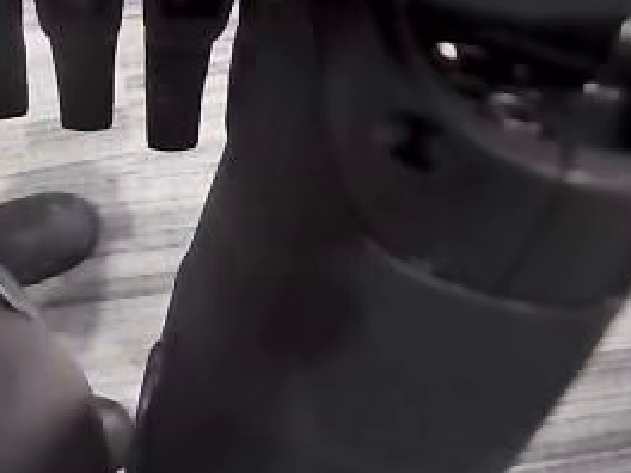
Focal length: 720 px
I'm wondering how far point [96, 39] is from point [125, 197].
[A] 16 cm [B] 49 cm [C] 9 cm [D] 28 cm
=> [B] 49 cm
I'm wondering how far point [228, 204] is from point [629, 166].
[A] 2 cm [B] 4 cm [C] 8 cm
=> [B] 4 cm
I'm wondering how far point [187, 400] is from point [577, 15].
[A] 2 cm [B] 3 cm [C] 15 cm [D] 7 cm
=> [D] 7 cm
